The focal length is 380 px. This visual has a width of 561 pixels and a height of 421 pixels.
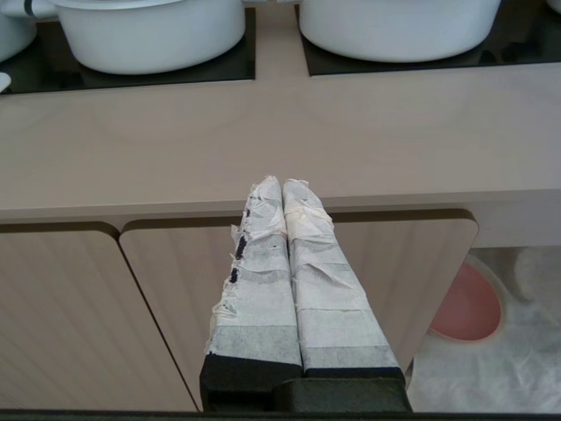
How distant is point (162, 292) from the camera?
0.47 metres

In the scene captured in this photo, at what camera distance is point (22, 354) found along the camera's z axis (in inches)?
22.42

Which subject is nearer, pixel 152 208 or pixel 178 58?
pixel 152 208

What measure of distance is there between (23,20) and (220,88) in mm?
420

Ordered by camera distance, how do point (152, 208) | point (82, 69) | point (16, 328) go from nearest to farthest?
1. point (152, 208)
2. point (16, 328)
3. point (82, 69)

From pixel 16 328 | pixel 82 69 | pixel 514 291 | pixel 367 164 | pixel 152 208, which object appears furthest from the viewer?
pixel 514 291

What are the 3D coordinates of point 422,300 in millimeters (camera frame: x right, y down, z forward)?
(183, 117, 502)

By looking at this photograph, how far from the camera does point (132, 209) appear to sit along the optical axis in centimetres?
37.4

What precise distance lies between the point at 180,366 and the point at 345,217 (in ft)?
1.33

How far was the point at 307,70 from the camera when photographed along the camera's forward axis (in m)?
0.58

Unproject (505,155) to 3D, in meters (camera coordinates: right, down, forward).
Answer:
(0.240, -0.059, 0.424)

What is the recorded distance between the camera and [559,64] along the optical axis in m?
0.56

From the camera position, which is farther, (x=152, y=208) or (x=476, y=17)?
(x=476, y=17)

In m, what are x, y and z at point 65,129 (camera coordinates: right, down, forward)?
(-0.283, -0.107, 0.473)

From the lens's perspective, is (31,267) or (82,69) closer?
(31,267)

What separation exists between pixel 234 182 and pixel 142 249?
130 mm

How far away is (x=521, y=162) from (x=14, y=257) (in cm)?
57.2

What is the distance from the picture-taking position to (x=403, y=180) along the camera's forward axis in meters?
0.40

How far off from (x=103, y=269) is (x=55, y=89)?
31.1cm

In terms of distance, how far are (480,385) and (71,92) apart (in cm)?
87.0

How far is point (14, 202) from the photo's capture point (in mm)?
375

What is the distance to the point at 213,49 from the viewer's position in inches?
22.87

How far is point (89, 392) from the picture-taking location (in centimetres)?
68.3
